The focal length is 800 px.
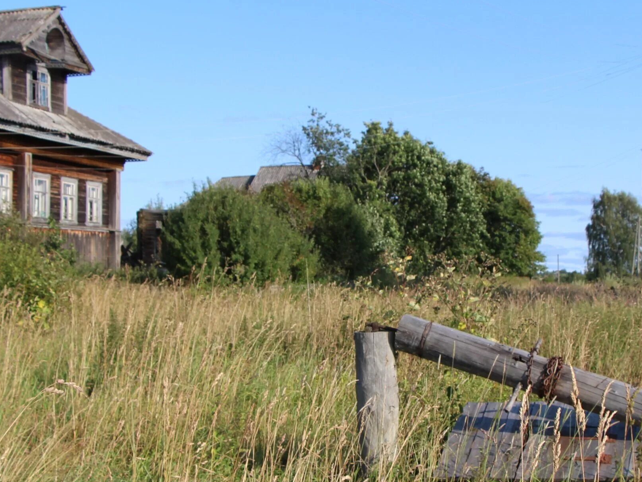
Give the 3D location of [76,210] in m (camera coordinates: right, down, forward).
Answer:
(-6.80, -0.82, 23.62)

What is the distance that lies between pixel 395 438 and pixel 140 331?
4224 millimetres

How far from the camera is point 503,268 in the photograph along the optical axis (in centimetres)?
849

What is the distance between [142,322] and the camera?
7953 millimetres

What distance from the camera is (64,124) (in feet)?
73.7

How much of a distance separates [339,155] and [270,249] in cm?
2820

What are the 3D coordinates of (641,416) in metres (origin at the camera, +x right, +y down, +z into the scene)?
(1.45, 0.79, 3.46)

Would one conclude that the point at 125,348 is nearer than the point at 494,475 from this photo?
No

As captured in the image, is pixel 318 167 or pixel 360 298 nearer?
pixel 360 298

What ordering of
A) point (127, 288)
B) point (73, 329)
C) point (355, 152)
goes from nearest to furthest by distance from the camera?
point (73, 329) < point (127, 288) < point (355, 152)

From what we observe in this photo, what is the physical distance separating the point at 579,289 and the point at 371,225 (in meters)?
12.5

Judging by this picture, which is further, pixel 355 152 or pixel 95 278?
pixel 355 152

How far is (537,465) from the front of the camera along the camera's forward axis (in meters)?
3.36

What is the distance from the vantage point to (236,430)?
16.3ft

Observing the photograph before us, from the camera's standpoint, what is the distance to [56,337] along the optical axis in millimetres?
7923

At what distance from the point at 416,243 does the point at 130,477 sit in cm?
3989

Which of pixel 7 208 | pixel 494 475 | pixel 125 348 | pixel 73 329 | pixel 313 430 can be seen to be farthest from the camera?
pixel 7 208

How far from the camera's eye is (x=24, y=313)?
929 centimetres

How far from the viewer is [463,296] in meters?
6.90

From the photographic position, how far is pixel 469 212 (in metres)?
46.3

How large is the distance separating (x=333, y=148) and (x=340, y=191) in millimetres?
18637

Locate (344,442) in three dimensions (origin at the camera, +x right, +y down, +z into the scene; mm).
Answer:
(122, 1017, 4004)

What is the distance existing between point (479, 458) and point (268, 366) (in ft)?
12.2
